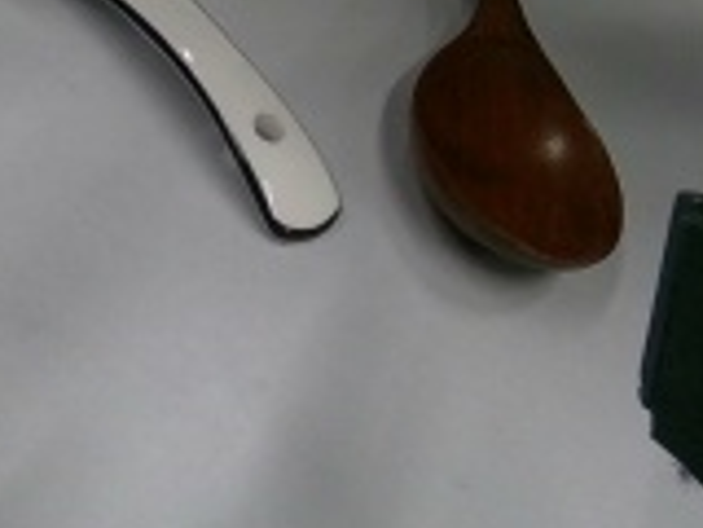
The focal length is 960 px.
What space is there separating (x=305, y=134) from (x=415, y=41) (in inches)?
2.32

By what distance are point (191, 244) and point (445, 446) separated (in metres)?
0.05

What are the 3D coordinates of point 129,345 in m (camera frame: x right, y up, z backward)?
(-0.036, -0.014, -0.155)

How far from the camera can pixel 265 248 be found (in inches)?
6.95

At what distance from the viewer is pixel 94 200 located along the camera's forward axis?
0.17m

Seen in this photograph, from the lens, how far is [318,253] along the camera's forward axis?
180 mm

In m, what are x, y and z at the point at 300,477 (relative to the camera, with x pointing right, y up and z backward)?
(-0.008, -0.032, -0.152)

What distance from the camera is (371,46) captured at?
8.80 inches

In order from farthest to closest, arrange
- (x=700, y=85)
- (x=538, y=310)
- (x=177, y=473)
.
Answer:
1. (x=700, y=85)
2. (x=538, y=310)
3. (x=177, y=473)

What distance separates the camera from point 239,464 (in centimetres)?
15.0

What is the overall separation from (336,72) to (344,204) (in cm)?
3.9

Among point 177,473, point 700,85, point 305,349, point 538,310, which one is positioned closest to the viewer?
point 177,473

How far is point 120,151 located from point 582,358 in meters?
0.09

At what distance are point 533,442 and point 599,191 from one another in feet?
0.17

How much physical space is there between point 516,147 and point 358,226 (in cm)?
3.4

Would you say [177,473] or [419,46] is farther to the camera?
[419,46]

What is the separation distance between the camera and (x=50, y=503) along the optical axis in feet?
0.44

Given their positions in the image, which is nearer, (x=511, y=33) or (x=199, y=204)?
(x=199, y=204)

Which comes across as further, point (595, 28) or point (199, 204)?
point (595, 28)

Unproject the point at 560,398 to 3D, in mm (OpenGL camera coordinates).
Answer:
(34, -22, -179)

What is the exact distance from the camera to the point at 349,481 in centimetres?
15.4

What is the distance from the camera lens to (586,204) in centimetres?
18.9

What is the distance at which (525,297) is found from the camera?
0.626 ft
